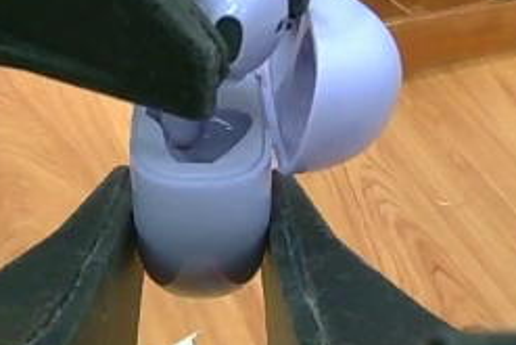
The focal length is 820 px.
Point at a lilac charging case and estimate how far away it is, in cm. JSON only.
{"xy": [318, 103], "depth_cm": 10.5}
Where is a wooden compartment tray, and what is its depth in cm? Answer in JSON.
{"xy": [443, 19], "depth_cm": 59.3}
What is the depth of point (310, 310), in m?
0.086
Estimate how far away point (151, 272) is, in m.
0.118
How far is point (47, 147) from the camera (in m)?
0.482
